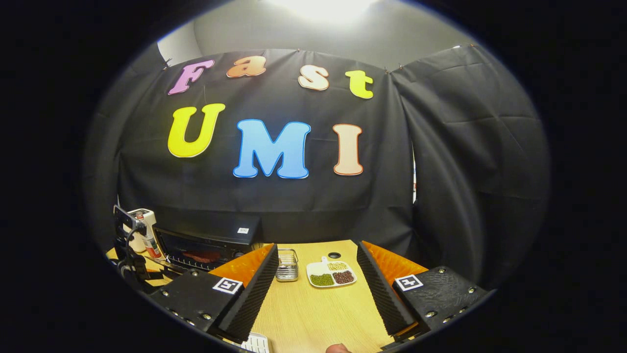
<question>Report the depth value at point (194, 138).</question>
<answer>It's about 58.0 cm away.</answer>
<question>Determine the distance from point (415, 129) to point (208, 95).</question>
<answer>Somewhere around 121.2 cm.</answer>
<question>Need depth of point (208, 95) from the camera.</question>
<answer>59.0 cm from the camera.</answer>
